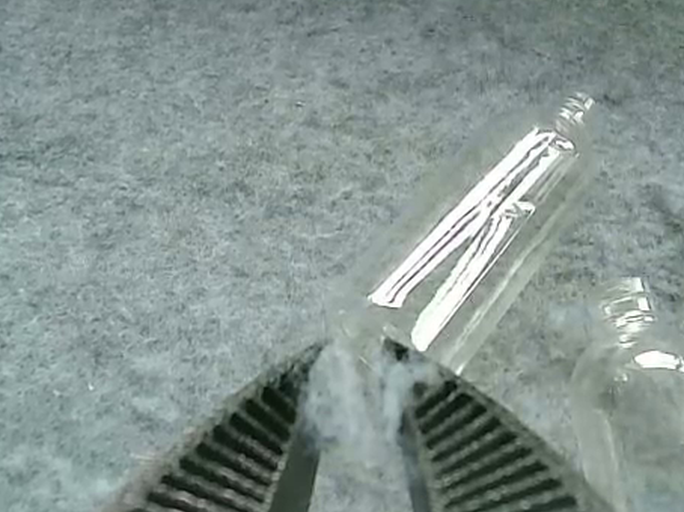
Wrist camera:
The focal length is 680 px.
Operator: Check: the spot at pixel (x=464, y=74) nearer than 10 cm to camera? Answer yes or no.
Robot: no
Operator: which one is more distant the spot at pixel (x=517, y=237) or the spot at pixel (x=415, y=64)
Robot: the spot at pixel (x=415, y=64)
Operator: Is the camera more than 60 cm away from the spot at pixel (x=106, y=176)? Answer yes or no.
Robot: no
